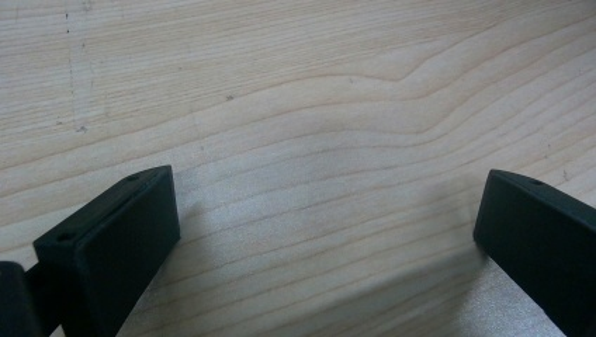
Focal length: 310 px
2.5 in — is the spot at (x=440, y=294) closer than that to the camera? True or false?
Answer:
False.
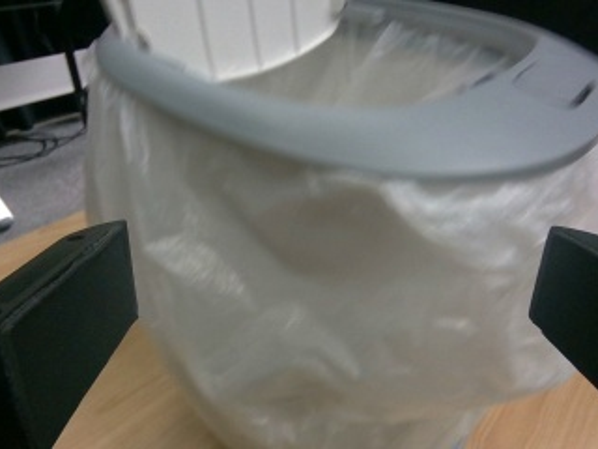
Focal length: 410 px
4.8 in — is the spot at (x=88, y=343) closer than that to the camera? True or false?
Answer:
True.
